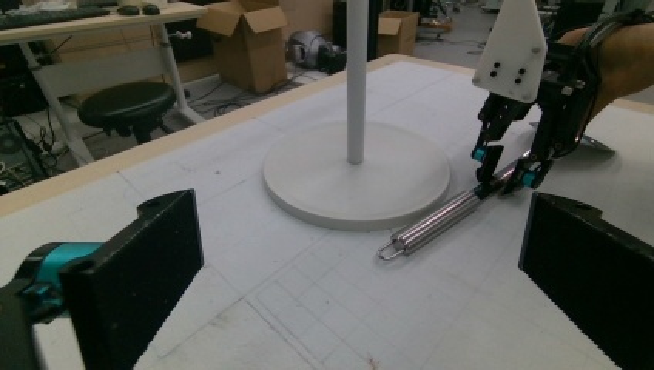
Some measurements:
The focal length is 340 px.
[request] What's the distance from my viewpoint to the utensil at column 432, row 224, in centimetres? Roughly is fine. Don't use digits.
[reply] thirty centimetres
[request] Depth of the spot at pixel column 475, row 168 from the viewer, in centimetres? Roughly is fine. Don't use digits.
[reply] thirty-eight centimetres
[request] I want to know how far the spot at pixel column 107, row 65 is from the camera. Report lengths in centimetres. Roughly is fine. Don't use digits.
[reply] one hundred sixty-four centimetres
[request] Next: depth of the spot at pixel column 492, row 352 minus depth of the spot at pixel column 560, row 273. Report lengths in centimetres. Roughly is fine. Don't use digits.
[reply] fourteen centimetres
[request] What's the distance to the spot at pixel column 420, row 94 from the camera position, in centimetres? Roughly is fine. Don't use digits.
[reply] fifty-eight centimetres
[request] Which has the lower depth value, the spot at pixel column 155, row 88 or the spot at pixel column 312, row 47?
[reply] the spot at pixel column 155, row 88
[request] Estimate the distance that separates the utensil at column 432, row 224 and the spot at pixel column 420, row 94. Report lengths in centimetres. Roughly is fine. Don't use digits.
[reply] thirty-five centimetres
